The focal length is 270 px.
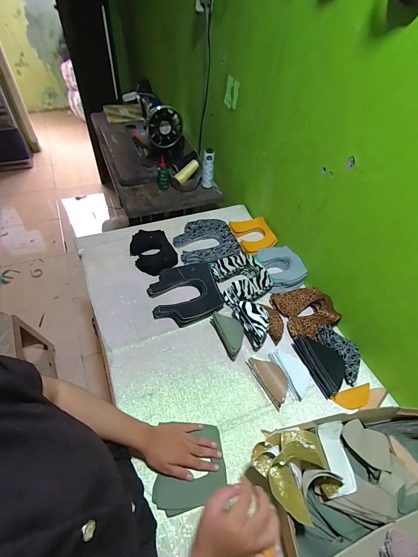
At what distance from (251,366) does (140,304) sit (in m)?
0.336

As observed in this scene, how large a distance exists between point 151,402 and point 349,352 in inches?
19.27

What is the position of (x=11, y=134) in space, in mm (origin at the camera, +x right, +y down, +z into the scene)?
(-1485, -1059, 2114)

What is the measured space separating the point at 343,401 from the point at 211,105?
44.59 inches

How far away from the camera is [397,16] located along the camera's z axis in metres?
0.484

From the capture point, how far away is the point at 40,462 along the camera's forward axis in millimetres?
208

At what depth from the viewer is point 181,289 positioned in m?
0.778

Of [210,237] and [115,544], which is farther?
[210,237]

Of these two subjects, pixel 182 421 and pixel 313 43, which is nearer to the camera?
pixel 182 421

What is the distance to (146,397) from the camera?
0.573 metres

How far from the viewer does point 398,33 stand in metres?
0.493

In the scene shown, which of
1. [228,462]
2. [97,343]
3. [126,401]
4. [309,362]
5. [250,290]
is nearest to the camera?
[228,462]

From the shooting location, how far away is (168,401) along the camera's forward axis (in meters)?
0.572

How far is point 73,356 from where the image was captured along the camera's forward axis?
1352mm

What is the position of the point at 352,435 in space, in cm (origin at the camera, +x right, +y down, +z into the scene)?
(27.5, 30.4, 50.1)

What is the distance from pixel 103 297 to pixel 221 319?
34.2 centimetres

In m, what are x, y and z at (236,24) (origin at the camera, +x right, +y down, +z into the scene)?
(0.077, -0.730, 0.894)

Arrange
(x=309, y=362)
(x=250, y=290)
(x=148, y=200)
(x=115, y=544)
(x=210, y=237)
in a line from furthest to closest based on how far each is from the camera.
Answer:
1. (x=148, y=200)
2. (x=210, y=237)
3. (x=250, y=290)
4. (x=309, y=362)
5. (x=115, y=544)

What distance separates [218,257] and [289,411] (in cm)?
46.0

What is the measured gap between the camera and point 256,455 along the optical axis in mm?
415

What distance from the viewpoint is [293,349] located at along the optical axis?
68.2 cm

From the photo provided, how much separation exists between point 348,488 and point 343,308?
1.366ft

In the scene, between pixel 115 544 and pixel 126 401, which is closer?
pixel 115 544
